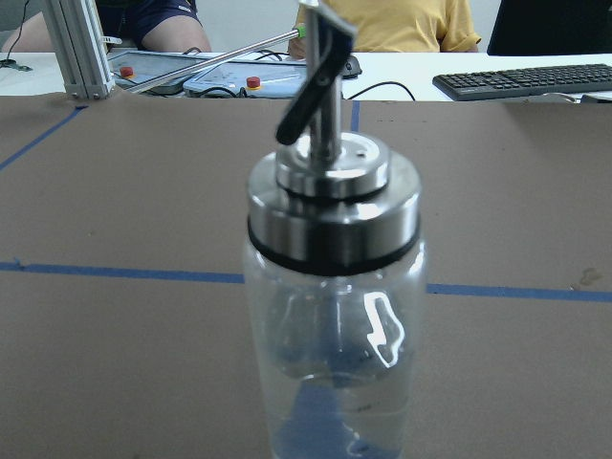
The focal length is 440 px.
What's the camera depth reading for the spot at [582, 209]? No need to be exact. Tell me briefly.

Depth: 16 inches.

depth of the spot at [534, 43]
No need to be exact. Tell me briefly.

The camera is 27 inches from the spot at [534, 43].

Quick check: how far is the spot at [582, 209] from the spot at [534, 43]? No need to be exact. Tell me briefly.

About 16 inches.

How far away does the spot at [588, 86] sit from the point where this was shot? No need to be exact. Tell me briefly.

That's 37 inches.

How far does the spot at [12, 426] lie from the point of view of this shot? No need to be exact. Tell me briefly.

Close to 10 inches.

Please tell me the depth of the spot at [474, 436] as seen from the camera. No need to be exact. Tell me briefly.

The camera is 9 inches from the spot at [474, 436].

What is the distance between the camera and the spot at [470, 185]? No need to be exact. Tell me briefly.

The camera is 18 inches from the spot at [470, 185].

